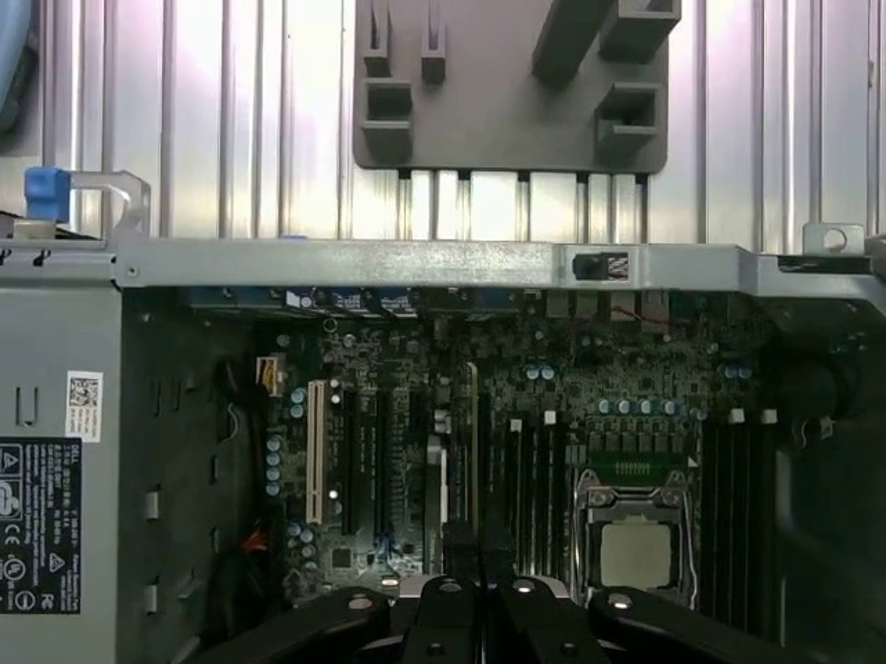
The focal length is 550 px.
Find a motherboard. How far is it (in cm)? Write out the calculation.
Location: (548, 421)
Edges: (266, 447), (700, 449)
Apparent size = √((700 - 266)² + (449 - 447)²) = 434 px
Actual size ≈ 27.1 cm
Distance from the camera = focal length × actual size / apparent size = 550 × 27.1 / 434 = 34.3 cm
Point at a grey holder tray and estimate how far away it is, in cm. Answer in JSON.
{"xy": [468, 83], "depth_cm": 36.0}
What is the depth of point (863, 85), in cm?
36.9
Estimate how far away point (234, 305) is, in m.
0.237
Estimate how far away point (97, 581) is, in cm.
19.7
